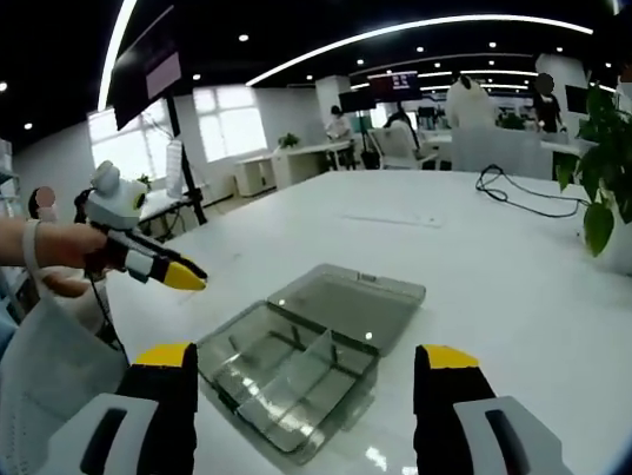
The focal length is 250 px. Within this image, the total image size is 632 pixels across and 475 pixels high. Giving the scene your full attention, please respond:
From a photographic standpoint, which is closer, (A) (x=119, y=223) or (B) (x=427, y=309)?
(A) (x=119, y=223)

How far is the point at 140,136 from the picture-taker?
354.8 centimetres

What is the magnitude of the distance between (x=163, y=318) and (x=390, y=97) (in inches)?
112.85

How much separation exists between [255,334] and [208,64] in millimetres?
5225

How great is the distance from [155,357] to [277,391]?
126 mm

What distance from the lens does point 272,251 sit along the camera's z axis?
1.732 ft

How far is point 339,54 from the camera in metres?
4.313

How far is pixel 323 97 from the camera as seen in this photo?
17.794 ft

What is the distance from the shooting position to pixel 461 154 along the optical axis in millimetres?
962

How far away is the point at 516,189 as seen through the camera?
0.607m

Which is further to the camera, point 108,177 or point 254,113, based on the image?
point 254,113

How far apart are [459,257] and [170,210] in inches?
34.74

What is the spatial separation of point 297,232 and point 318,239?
7.8cm

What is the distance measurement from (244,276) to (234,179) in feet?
16.689

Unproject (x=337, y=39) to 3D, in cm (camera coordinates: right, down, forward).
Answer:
(42.5, -359.8, 347.2)

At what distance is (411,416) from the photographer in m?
0.161

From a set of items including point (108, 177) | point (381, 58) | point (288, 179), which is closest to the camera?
point (108, 177)

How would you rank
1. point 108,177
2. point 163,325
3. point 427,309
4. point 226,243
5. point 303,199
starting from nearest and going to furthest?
point 108,177 < point 427,309 < point 163,325 < point 226,243 < point 303,199

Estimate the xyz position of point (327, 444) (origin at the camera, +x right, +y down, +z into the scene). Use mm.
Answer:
(12, 170, 152)

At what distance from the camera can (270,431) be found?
16.9 cm

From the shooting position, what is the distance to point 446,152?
2277 mm

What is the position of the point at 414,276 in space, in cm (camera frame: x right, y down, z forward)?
(14.9, 5.8, 35.1)

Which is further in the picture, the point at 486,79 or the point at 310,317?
the point at 486,79
